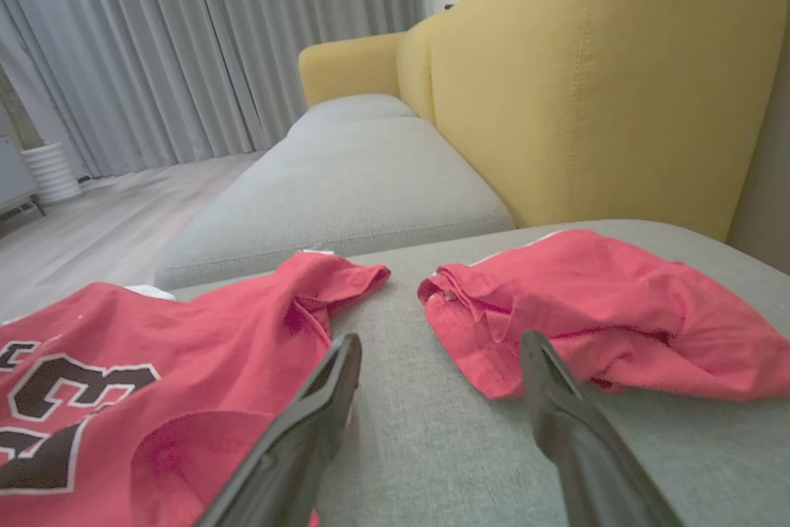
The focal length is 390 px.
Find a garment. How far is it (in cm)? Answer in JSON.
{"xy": [648, 328], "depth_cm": 19.1}
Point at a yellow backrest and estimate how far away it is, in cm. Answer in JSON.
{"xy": [599, 95], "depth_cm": 47.5}
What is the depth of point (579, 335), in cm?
18.6
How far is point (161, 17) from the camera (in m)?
2.74
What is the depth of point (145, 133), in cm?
308.7
